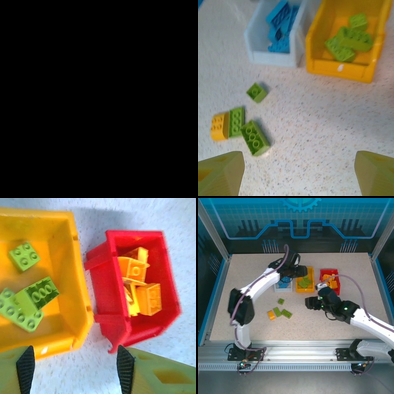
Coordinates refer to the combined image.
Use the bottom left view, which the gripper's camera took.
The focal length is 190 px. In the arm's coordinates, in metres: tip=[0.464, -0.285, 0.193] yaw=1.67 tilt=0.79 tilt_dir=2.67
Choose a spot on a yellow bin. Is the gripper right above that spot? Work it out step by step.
Yellow bin: at (64, 246)
Spot straight below the gripper: (13, 333)
Offset right in the picture: about 0.049 m
Offset up in the picture: about 0.114 m
Picture right, in the arm's axes = (cos(yaw), sin(yaw)) = (cos(1.67), sin(1.67)) = (-0.099, 0.995)
Picture up, in the arm's axes = (-sin(yaw), cos(yaw)) = (-0.995, -0.099)
Move = offset right * picture right + offset up * picture up = 0.049 * (-0.099, 0.995) + 0.114 * (-0.995, -0.099) = (-0.118, 0.037) m
Goal = tip + move = (0.464, -0.285) + (-0.118, 0.037) = (0.346, -0.248) m
Distance to move = sqrt((-0.118)^2 + 0.037^2) = 0.124 m
Lined up (within 0.02 m)? 0.124 >= 0.02, so no
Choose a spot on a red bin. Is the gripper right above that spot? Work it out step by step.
Red bin: at (111, 298)
Spot straight below the gripper: (13, 333)
Offset right in the picture: about 0.127 m
Offset up in the picture: about 0.051 m
Picture right, in the arm's axes = (cos(yaw), sin(yaw)) = (cos(1.67), sin(1.67)) = (-0.099, 0.995)
Picture up, in the arm's axes = (-sin(yaw), cos(yaw)) = (-0.995, -0.099)
Move = offset right * picture right + offset up * picture up = 0.127 * (-0.099, 0.995) + 0.051 * (-0.995, -0.099) = (-0.063, 0.121) m
Goal = tip + move = (0.464, -0.285) + (-0.063, 0.121) = (0.401, -0.164) m
Distance to move = sqrt((-0.063)^2 + 0.121^2) = 0.136 m
Lined up (within 0.02 m)? 0.136 >= 0.02, so no
